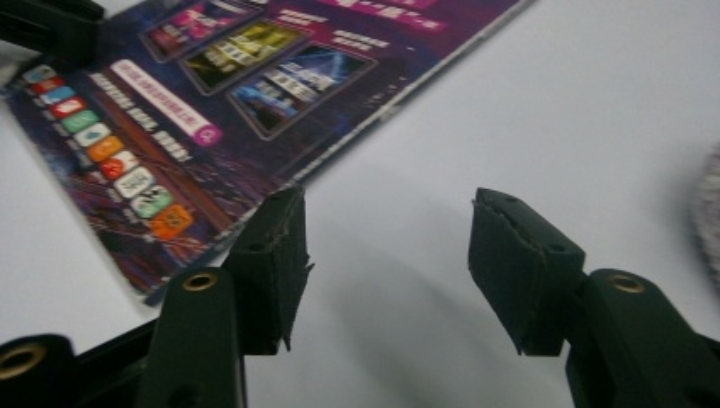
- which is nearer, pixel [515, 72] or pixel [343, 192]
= pixel [343, 192]
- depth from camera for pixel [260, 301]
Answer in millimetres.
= 71
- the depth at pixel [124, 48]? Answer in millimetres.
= 212
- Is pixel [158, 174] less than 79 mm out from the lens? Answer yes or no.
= No.
